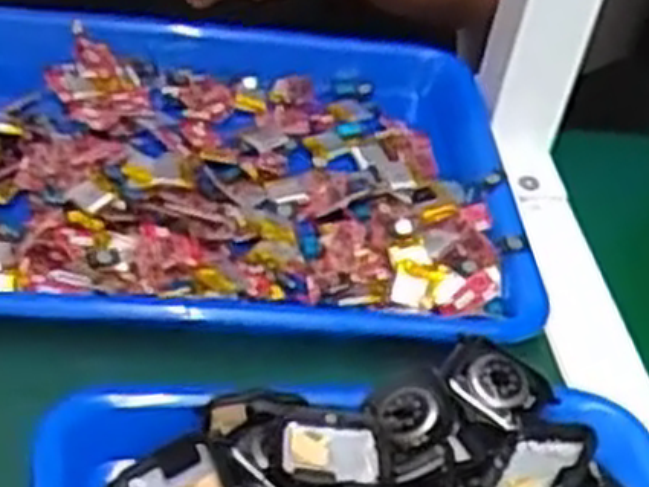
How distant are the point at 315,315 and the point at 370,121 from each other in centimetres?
18.6

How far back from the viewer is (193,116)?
64.2 cm

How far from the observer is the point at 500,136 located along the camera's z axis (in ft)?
2.181

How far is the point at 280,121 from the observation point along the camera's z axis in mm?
654

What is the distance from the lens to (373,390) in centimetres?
46.9

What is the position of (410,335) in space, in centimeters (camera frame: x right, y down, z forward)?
(3.7, 4.0, 50.6)

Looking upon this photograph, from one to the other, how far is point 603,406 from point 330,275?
0.470 ft

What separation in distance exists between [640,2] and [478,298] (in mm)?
646

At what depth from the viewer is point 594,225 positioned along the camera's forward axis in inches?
47.14

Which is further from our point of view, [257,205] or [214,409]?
[257,205]

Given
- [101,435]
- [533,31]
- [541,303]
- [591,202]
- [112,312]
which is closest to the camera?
[101,435]

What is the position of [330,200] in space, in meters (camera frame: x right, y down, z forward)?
(0.003, -0.021, 0.589)

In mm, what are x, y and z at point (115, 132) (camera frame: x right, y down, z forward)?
(-110, -59, 607)

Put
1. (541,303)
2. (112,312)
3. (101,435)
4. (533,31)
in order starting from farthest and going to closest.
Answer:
(533,31), (541,303), (112,312), (101,435)

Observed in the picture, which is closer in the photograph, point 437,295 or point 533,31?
point 437,295

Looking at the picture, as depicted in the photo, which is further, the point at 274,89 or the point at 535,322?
the point at 274,89

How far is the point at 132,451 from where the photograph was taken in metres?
0.446

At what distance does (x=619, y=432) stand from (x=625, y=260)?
0.780 meters

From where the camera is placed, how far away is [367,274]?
0.550 m

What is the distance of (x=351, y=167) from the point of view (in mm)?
624

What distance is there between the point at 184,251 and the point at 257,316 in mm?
60

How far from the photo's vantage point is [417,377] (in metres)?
0.480

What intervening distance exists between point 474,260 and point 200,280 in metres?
0.132
